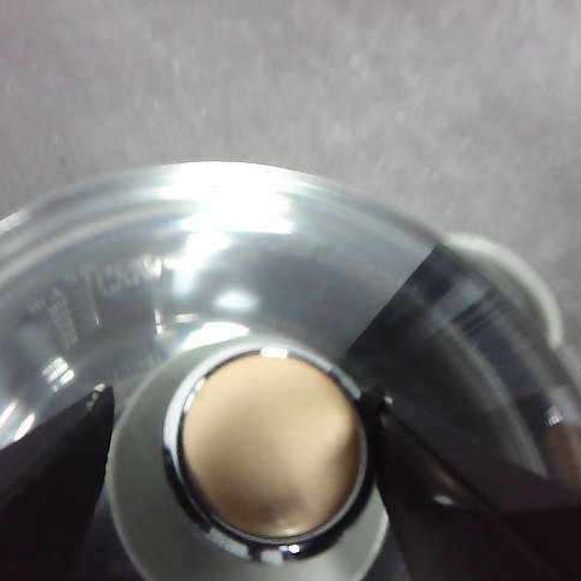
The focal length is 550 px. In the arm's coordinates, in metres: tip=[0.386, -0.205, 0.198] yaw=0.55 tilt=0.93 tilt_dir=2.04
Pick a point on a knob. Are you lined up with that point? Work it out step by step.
Knob: at (269, 466)
Going straight down, the gripper lands at: (238, 402)
Gap right in the picture ≈ 0.006 m
Gap up in the picture ≈ -0.018 m
Picture right, in the arm's axes = (cos(yaw), sin(yaw)) = (cos(0.55), sin(0.55)) = (0.853, 0.523)
Picture up, in the arm's axes = (-sin(yaw), cos(yaw)) = (-0.523, 0.853)
Move = gap right · picture right + gap up · picture up = 0.006 · (0.853, 0.523) + (-0.018) · (-0.523, 0.853) = (0.015, -0.012) m
Goal = tip + move = (0.386, -0.205) + (0.015, -0.012) = (0.401, -0.217) m
Distance to move = √(0.015² + (-0.012)²) = 0.019 m
Lined up (within 0.02 m)? 0.019 < 0.02, so yes
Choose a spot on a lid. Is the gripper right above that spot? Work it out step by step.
Lid: at (145, 291)
Going straight down, the gripper lands at: (238, 402)
Gap right in the picture ≈ -0.031 m
Gap up in the picture ≈ 0.072 m
Picture right, in the arm's axes = (cos(yaw), sin(yaw)) = (cos(0.55), sin(0.55)) = (0.853, 0.523)
Picture up, in the arm's axes = (-sin(yaw), cos(yaw)) = (-0.523, 0.853)
Move = gap right · picture right + gap up · picture up = -0.031 · (0.853, 0.523) + 0.072 · (-0.523, 0.853) = (-0.064, 0.045) m
Goal = tip + move = (0.386, -0.205) + (-0.064, 0.045) = (0.322, -0.160) m
Distance to move = √((-0.064)² + 0.045²) = 0.078 m
Lined up (within 0.02 m)? 0.078 ≥ 0.02, so no
